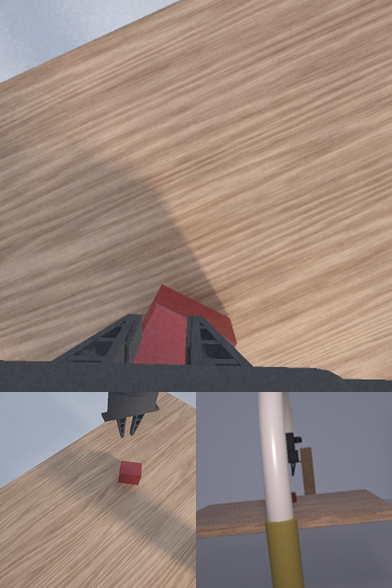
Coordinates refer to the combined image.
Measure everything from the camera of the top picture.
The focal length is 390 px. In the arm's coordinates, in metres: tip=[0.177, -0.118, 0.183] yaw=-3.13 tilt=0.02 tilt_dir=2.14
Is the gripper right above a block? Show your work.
Block: pixel (172, 327)
Where the gripper would land: (176, 264)
Error right in the image ≈ 0.000 m
Error up in the image ≈ -0.025 m
Image right, in the arm's axes = (cos(yaw), sin(yaw)) = (cos(-3.13), sin(-3.13)) = (-1.000, -0.012)
Image up, in the arm's axes = (-sin(yaw), cos(yaw)) = (0.012, -1.000)
Move = error right × image right + error up × image up = 0.000 × (-1.000, -0.012) + (-0.025) × (0.012, -1.000) = (0.000, 0.025) m
New position = tip + move = (0.177, -0.118) + (0.000, 0.025) = (0.177, -0.093) m
Distance to move = √(0.000² + 0.025²) = 0.025 m
Lined up (within 0.02 m)? 0.025 ≥ 0.02, so no
